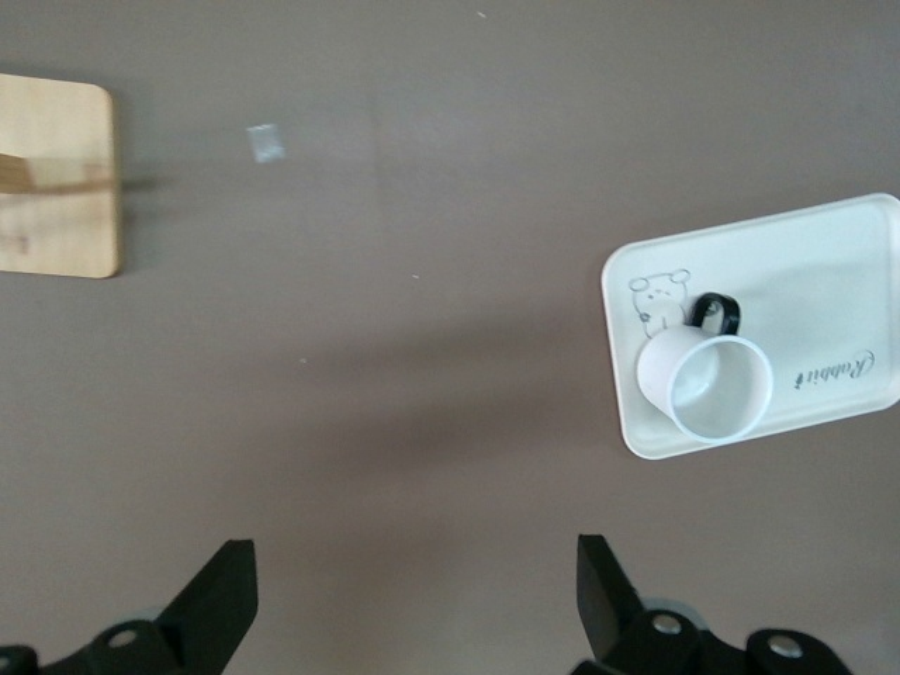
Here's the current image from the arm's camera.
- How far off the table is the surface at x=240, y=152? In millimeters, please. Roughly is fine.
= 0
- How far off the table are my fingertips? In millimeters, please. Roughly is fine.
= 356
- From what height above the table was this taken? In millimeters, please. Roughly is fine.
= 505
